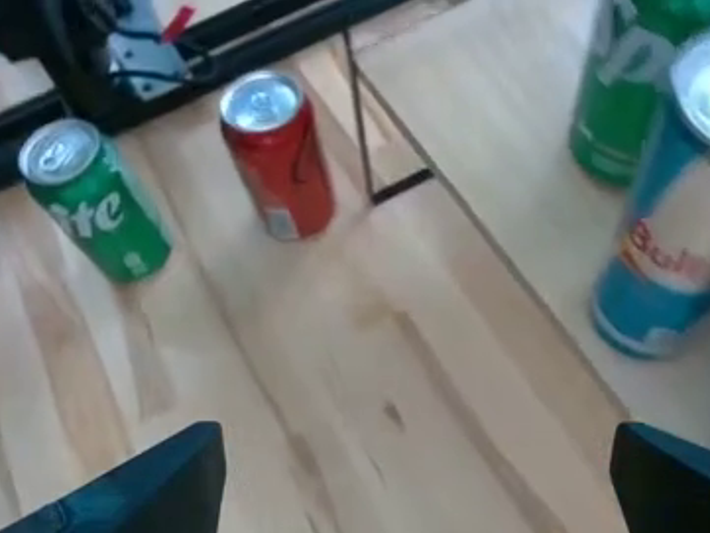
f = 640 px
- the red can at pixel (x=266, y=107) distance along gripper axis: 0.35 m
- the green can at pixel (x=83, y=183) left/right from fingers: Left: 0.20 m
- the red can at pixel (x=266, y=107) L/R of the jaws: Left
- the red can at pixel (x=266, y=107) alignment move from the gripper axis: Left: 0.08 m; up: 0.06 m
